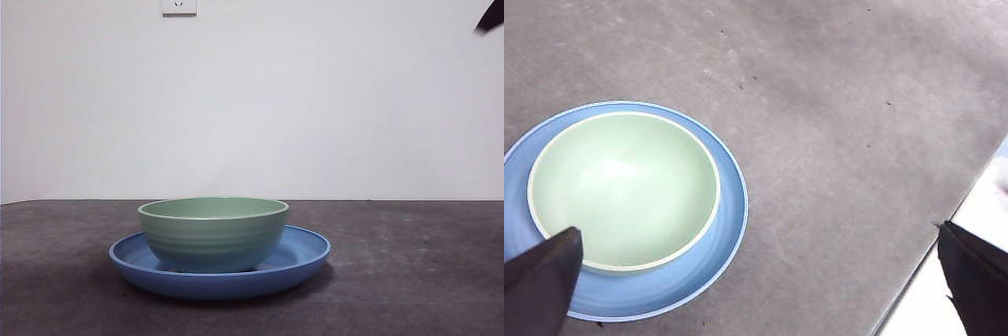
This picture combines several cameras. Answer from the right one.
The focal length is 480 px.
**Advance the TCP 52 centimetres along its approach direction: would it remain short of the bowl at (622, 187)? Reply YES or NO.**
NO.

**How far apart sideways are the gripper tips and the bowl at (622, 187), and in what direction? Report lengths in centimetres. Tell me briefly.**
Roughly 12.2 centimetres to the left for the bowl at (622, 187).

